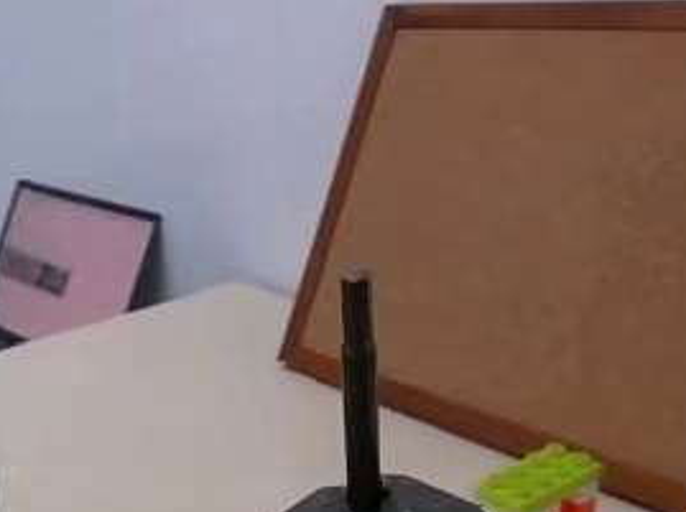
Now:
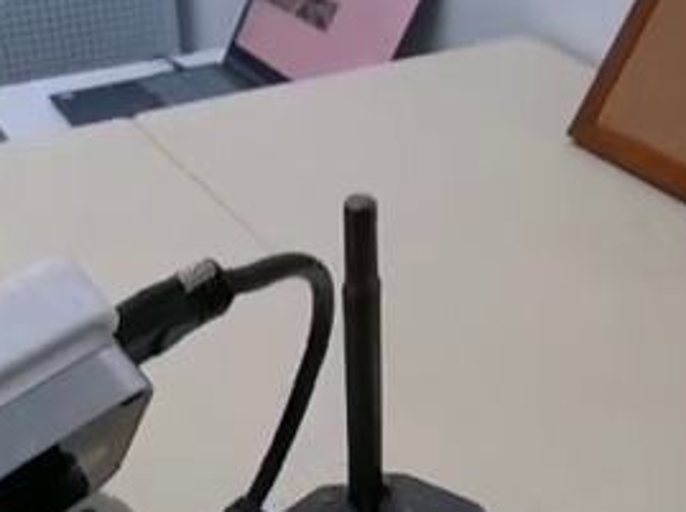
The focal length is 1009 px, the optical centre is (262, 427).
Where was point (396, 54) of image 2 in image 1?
[126, 309]
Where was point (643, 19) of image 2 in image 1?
[322, 256]
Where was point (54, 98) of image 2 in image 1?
out of view
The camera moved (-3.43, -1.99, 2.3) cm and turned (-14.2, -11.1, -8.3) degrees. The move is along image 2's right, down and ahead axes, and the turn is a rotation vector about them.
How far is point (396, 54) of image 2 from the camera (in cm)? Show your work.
Match in image 1: (126, 309)
Lens distortion: small
Without the rotation = (126, 309) rotated by (14.2, 11.1, 8.3) degrees = (359, 39)
Disparity in x = 359 − 396 = -37 px
Pixels from centre = 359 − 262 = 97 px
Depth = (focal length × move right − pixels from centre × move ahead) / disparity = (1009 × (-3.43) − 97 × 2.3) / (-37) = (-3460.87 − 223.1) / (-37) = -3683.97 / (-37) = 99.6 cm
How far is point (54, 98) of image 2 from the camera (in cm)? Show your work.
Match in image 1: out of view, so can't triangulate
Estimated depth ≈ 115.1 cm
